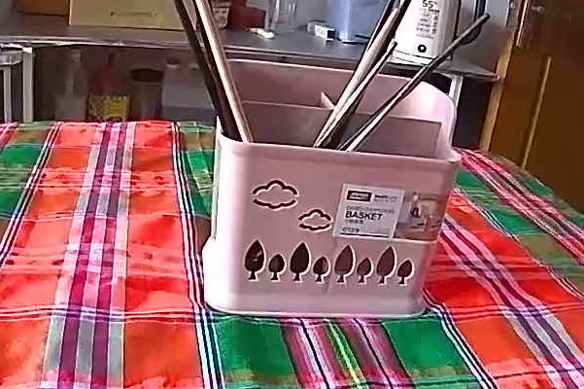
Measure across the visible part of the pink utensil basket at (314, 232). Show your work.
Real size ≈ 14.2 cm
Edge pixels: (214, 183), (444, 210)
Size in the image = sqrt((444 - 214)^2 + (210 - 183)^2) = 232 px
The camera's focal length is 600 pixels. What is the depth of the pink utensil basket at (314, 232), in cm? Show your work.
Depth = focal length * real size / size in the image = 600 * 14.2 / 232 = 36.7 cm
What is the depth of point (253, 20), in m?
1.532
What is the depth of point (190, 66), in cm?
153.5
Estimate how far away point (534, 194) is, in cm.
66.2
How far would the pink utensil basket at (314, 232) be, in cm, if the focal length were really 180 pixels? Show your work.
Depth = focal length * real size / size in the image = 180 * 14.2 / 232 = 11.0 cm
